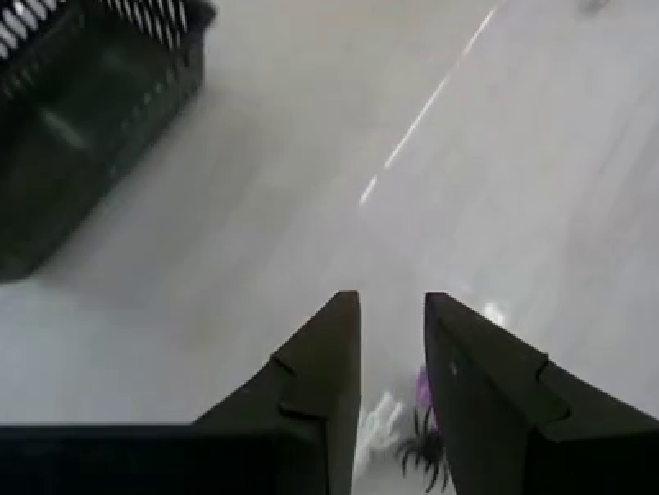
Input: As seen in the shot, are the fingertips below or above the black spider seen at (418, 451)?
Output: above
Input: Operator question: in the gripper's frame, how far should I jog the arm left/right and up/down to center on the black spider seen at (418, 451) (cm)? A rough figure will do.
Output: right by 2 centimeters / down by 11 centimeters
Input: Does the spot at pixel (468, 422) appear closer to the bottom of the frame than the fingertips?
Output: yes
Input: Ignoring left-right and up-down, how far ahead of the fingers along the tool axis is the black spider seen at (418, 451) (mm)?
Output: approximately 84 millimeters
